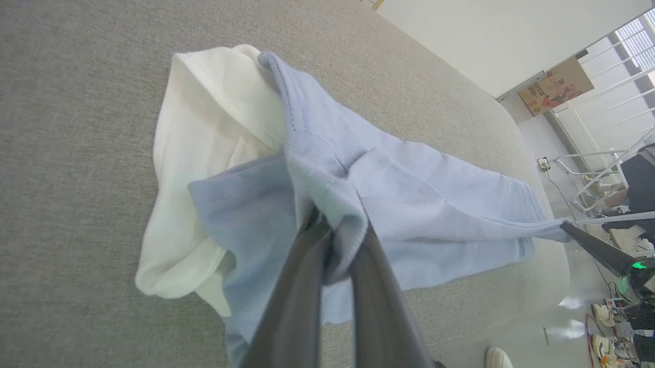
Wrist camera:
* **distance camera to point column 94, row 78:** 5.6 in.
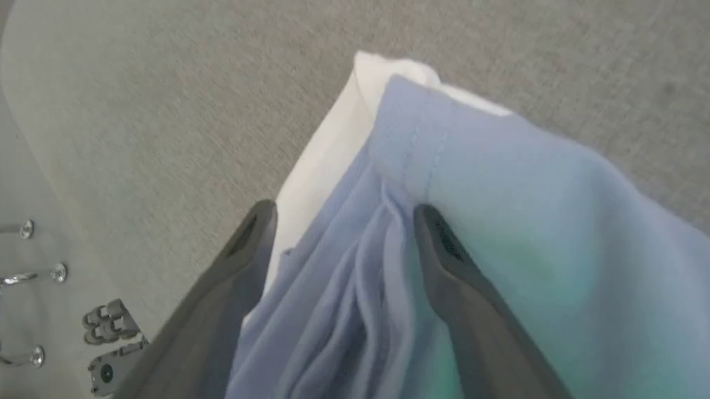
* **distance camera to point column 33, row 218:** 32.6 in.
